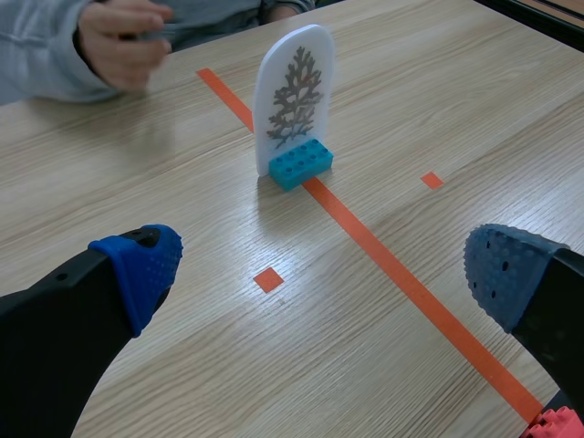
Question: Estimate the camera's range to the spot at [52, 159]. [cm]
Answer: 38.8 cm.

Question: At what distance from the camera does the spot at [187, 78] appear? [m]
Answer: 0.471 m.

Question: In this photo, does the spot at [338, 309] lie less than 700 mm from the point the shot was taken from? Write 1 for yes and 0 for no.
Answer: 1

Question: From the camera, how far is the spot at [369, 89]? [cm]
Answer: 46.9 cm.

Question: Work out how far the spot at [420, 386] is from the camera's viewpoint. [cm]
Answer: 27.3 cm.

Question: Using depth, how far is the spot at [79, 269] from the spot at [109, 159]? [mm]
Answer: 359 mm.

